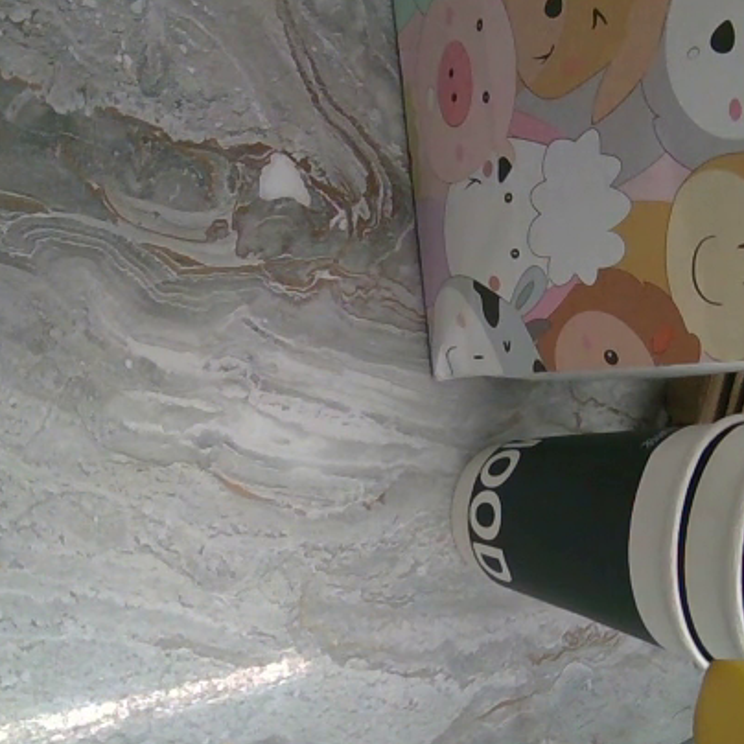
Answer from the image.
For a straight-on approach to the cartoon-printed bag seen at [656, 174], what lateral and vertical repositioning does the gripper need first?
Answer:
The planar move that aligns the end effector with the cartoon-printed bag is 8.8 centimetres right and 5.1 centimetres up.
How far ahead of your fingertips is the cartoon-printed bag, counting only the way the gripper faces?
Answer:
The along-axis distance from the fingertips to the cartoon-printed bag works out to 13.8 centimetres.
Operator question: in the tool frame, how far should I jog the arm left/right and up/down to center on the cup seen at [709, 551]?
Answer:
To line the gripper up with the cup seen at [709, 551] in its own frame, it should move 11.0 centimetres right and 4.9 centimetres down.
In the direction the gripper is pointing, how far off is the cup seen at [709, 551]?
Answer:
Along where the gripper points, the separation between its tips and the cup seen at [709, 551] is 10.5 centimetres.
